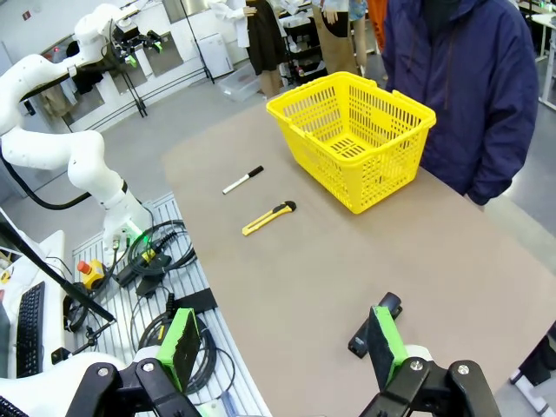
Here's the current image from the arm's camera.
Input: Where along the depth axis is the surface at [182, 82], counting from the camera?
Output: I'd estimate 388.9 centimetres.
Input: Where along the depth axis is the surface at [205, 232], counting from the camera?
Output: I'd estimate 85.1 centimetres.
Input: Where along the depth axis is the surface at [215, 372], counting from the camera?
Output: I'd estimate 62.6 centimetres.
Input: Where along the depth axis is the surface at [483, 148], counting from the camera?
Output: I'd estimate 58.6 centimetres.
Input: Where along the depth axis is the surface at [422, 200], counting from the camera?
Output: I'd estimate 64.1 centimetres.
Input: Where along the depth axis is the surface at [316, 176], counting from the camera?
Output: I'd estimate 77.5 centimetres.
